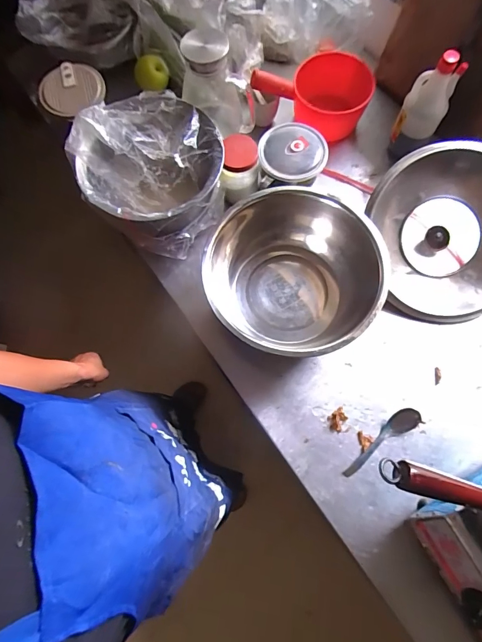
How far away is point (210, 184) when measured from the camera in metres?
0.69

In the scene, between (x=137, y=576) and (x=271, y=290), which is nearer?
(x=137, y=576)

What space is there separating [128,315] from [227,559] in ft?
4.15

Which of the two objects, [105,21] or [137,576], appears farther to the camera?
[105,21]

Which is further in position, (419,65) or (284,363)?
(419,65)

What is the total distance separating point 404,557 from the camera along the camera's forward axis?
65.7 cm

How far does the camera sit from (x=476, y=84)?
2.396 feet

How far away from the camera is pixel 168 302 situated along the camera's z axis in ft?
6.42

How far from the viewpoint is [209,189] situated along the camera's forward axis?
2.258 feet

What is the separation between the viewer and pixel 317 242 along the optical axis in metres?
0.73

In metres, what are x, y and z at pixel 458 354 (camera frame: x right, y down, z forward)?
(0.437, 0.067, 0.717)

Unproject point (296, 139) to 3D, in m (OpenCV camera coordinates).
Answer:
(0.118, -0.384, 0.758)

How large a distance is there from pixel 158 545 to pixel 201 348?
1488mm

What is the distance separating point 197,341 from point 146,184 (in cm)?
120.9

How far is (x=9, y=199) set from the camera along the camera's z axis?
1929 mm

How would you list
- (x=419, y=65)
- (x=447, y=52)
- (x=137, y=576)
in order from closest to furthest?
(x=137, y=576) → (x=447, y=52) → (x=419, y=65)

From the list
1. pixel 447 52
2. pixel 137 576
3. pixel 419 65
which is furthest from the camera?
pixel 419 65

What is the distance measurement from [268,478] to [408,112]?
1.48 m

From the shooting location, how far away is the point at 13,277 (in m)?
1.92

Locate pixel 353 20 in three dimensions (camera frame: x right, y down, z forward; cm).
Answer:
(26.6, -71.4, 84.8)

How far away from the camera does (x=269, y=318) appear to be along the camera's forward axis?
75.1 cm

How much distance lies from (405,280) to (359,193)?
25.0 cm

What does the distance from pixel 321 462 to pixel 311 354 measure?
22.6 centimetres
